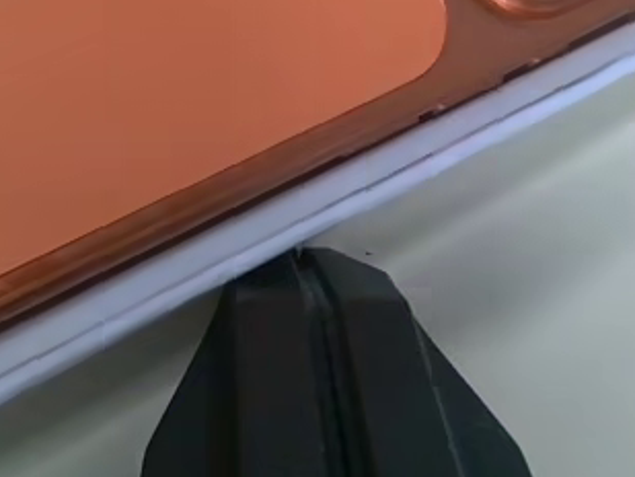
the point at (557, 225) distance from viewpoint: 5 inches.
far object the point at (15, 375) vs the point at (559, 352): The point at (559, 352).
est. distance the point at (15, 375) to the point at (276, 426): 1 inch.
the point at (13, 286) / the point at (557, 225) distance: 3 inches.
